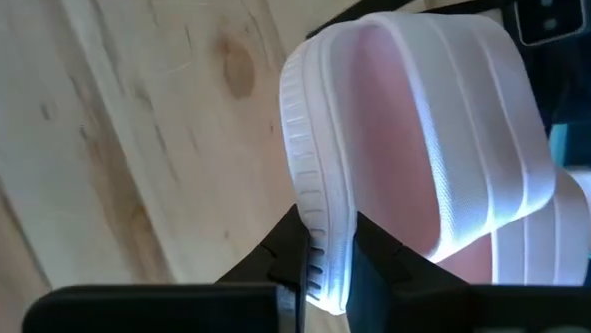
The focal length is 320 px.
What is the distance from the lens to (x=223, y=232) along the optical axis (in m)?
0.168

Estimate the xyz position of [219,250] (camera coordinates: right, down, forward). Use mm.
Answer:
(-39, 43, 167)

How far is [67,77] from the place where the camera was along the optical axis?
0.446ft

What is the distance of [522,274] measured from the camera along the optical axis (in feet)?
0.588

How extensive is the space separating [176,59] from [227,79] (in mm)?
26

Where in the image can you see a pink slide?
(425, 142)

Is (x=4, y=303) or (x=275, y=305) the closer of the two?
(x=275, y=305)

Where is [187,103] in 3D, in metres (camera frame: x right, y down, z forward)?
(-0.053, -0.031, 0.159)

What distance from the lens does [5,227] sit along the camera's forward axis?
5.01 inches

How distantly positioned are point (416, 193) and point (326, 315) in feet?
0.356

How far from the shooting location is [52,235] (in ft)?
0.440

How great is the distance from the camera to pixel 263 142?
0.583 feet

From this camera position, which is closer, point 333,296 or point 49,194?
point 333,296

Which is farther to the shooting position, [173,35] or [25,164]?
[173,35]

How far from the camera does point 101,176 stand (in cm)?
14.2

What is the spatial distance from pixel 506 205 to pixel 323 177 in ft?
0.307

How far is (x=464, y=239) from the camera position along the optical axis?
127 millimetres

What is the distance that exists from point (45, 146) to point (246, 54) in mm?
101
